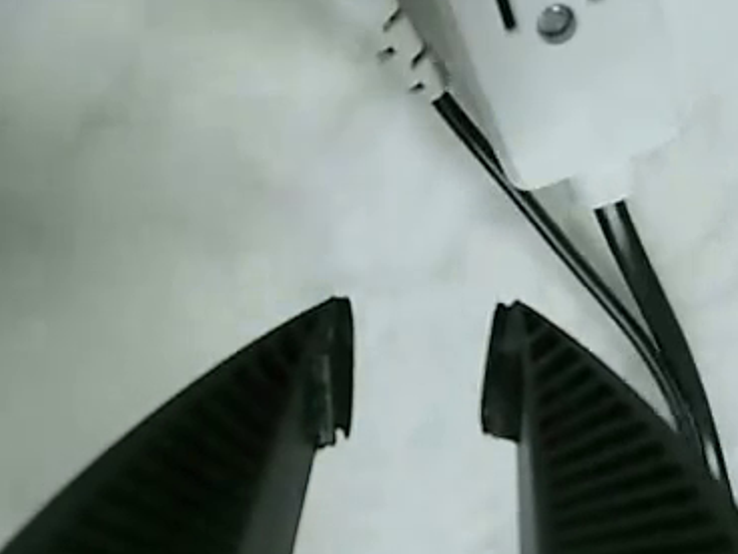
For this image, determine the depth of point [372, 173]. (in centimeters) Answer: 16.5
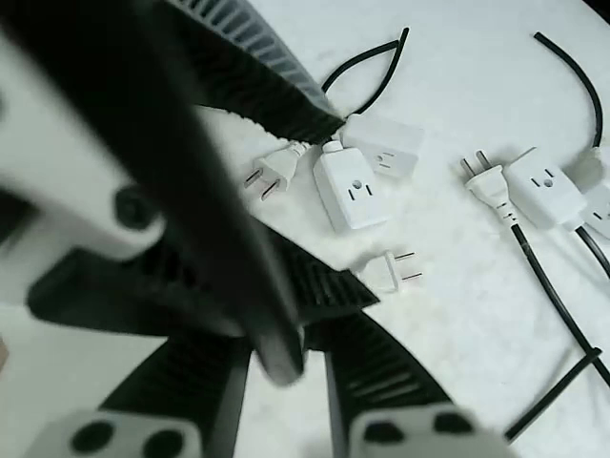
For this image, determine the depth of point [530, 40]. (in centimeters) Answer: 35.4
